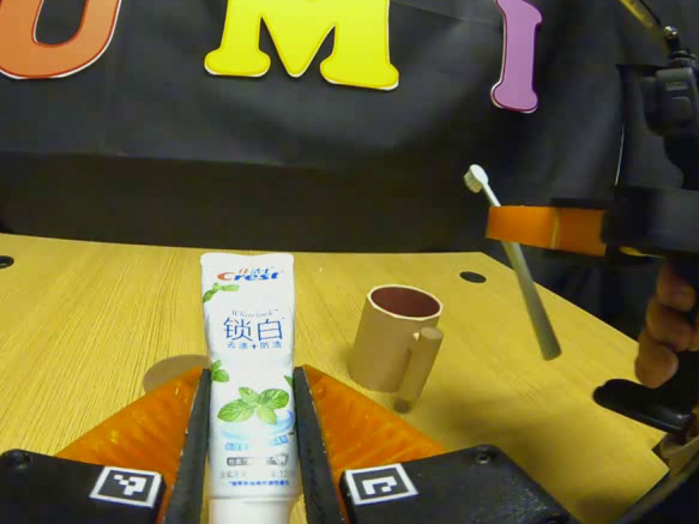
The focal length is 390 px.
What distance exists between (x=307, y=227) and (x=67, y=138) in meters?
0.453

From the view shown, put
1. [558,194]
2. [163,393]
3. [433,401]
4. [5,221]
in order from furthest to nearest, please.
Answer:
[558,194], [5,221], [433,401], [163,393]

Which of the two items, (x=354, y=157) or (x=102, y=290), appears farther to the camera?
(x=354, y=157)

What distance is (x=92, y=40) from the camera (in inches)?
16.35

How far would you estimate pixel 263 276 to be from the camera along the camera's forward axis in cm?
13.8

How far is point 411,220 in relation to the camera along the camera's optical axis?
2.444 feet

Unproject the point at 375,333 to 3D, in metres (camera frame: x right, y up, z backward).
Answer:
(0.025, -0.070, -0.328)

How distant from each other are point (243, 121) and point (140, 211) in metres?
0.245

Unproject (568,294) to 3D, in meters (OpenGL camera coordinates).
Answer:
(0.597, -0.116, -0.909)

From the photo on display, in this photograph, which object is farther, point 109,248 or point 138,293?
point 109,248

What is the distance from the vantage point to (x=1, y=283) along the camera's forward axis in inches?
13.67

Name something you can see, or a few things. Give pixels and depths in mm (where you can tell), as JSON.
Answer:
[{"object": "toothbrush", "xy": [514, 254]}, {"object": "cup", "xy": [395, 337], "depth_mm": 318}, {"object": "toothpaste", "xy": [247, 374], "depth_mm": 124}, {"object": "round coaster", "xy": [170, 368]}]

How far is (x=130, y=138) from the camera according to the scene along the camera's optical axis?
503 millimetres

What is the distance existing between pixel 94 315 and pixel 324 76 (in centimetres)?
54.3

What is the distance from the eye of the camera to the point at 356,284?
1.950 feet

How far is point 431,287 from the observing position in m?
0.628

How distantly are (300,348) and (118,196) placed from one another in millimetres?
416

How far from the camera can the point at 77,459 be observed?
0.068 metres
